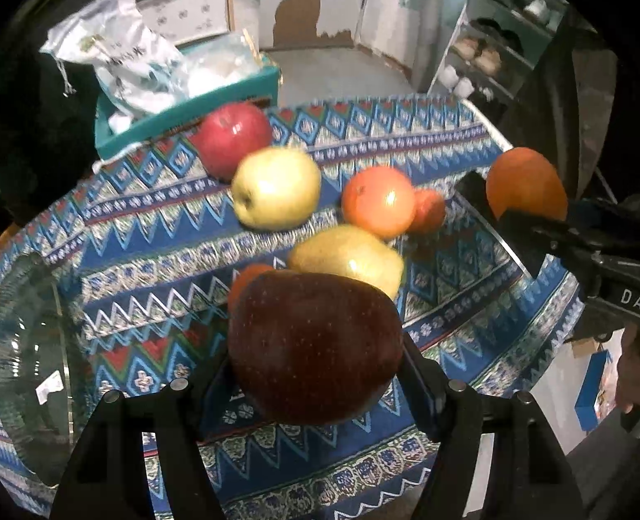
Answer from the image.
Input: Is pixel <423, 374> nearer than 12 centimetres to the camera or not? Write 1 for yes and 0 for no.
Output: 1
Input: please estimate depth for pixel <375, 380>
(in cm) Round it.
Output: 8 centimetres
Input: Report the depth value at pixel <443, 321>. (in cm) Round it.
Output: 20 centimetres
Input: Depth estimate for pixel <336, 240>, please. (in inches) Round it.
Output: 6 inches
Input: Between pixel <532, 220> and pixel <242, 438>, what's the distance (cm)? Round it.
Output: 23 centimetres
